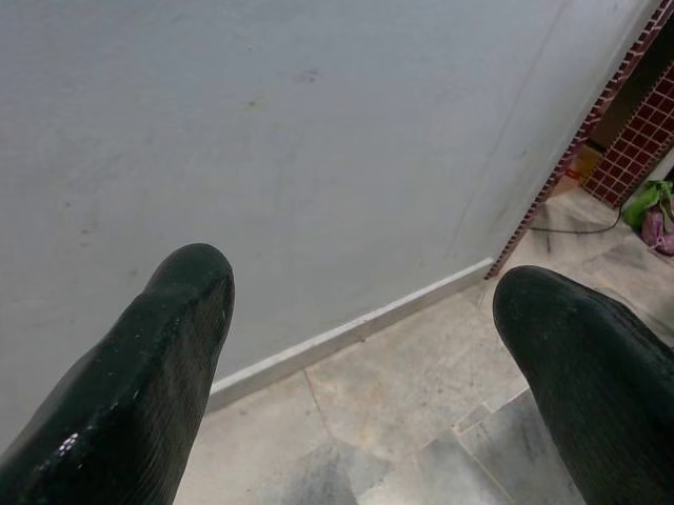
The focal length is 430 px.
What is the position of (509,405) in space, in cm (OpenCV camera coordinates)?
(40.3, 36.8, 104.1)

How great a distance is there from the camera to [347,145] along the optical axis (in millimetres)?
606

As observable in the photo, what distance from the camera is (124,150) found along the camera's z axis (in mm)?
425

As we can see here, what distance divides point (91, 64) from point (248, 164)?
20.0 centimetres

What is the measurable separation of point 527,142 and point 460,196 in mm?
192

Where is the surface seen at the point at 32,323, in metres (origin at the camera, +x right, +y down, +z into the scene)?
(-0.363, 0.080, 0.494)

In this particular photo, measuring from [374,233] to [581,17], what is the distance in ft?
1.722

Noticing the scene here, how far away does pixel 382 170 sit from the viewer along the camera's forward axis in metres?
0.696

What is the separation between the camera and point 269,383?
0.941 meters

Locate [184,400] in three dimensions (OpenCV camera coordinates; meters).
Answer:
(-0.027, 0.025, 0.072)

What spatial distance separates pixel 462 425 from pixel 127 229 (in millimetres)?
833

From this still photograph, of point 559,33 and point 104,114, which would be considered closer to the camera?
point 104,114

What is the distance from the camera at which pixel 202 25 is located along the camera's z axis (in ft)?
1.272

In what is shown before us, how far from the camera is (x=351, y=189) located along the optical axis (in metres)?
0.678

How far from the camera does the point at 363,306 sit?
3.273 feet

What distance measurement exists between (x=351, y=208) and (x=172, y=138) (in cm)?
33.3

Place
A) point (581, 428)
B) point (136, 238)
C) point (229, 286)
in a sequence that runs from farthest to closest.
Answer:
point (136, 238)
point (229, 286)
point (581, 428)

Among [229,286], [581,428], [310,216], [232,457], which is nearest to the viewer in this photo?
[581,428]

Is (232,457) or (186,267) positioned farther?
(232,457)

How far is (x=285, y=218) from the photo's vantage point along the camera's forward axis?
63.3cm

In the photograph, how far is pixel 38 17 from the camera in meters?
0.318

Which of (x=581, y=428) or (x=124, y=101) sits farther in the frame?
(x=124, y=101)

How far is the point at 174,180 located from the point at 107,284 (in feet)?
0.527
